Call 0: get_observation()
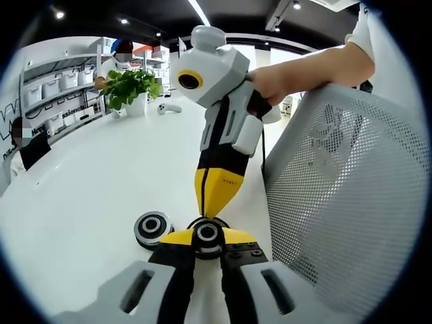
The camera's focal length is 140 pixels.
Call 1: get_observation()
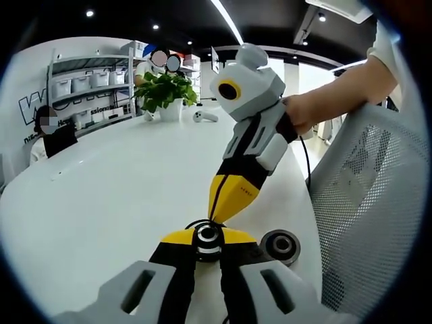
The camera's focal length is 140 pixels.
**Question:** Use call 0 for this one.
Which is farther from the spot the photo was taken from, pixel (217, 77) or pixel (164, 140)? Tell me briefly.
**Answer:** Looks like pixel (164, 140).

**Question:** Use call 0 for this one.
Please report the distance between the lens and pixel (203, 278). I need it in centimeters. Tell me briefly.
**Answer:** Close to 10 centimetres.

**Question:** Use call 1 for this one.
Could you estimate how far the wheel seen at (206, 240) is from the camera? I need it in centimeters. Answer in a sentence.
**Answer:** That's 11 centimetres.

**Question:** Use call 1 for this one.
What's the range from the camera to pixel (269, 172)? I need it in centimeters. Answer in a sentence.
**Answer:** Its depth is about 14 centimetres.

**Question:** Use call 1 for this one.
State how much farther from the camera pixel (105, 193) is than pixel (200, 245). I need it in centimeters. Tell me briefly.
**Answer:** 8 centimetres behind.

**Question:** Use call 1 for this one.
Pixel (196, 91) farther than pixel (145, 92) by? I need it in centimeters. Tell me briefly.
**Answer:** Roughly 369 centimetres farther from the camera.

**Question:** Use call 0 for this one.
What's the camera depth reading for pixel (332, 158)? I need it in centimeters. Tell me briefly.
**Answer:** Somewhere near 12 centimetres.

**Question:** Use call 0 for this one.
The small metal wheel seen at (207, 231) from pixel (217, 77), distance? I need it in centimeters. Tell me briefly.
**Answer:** Somewhere around 15 centimetres.

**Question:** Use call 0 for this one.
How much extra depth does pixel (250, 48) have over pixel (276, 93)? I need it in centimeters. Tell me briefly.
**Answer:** By about 391 centimetres.

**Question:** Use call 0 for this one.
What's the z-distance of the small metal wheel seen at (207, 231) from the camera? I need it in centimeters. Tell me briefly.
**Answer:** Around 13 centimetres.

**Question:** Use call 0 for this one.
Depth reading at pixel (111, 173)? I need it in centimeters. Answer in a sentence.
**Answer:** It's about 23 centimetres away.

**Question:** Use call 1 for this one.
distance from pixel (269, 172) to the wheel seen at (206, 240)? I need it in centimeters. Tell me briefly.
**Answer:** Just about 9 centimetres.

